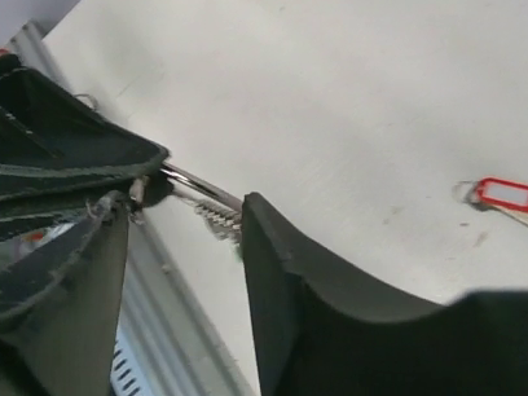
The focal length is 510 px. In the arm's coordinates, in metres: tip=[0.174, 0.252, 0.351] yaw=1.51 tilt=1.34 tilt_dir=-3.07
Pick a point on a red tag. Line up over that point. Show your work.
Red tag: at (493, 190)
Where the gripper would land: (388, 310)
Offset right in the image ~ 0.097 m
Offset up in the image ~ 0.088 m
Image right, in the arm's axes = (cos(yaw), sin(yaw)) = (cos(1.51), sin(1.51)) = (0.061, 0.998)
Image up, in the arm's axes = (-sin(yaw), cos(yaw)) = (-0.998, 0.061)
Move = offset right * image right + offset up * image up = 0.097 * (0.061, 0.998) + 0.088 * (-0.998, 0.061) = (-0.082, 0.102) m
Goal = tip + move = (0.174, 0.252) + (-0.082, 0.102) = (0.092, 0.354) m
Length of the move = sqrt((-0.082)**2 + 0.102**2) = 0.131 m
Lined up to begin with (within 0.02 m)? 0.131 >= 0.02, so no
